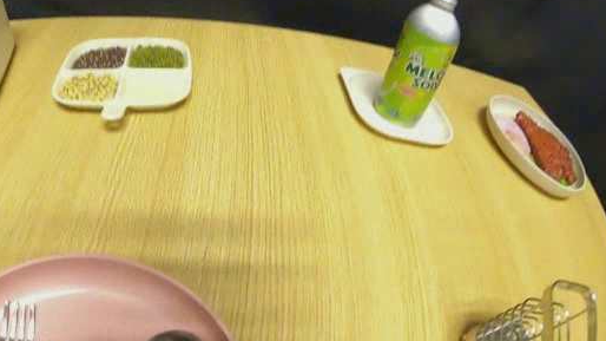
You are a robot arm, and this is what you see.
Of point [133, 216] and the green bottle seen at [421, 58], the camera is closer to point [133, 216].
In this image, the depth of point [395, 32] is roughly 708 mm.
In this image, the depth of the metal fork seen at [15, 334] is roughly 178 mm.
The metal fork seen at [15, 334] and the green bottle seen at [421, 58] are 469 mm apart.
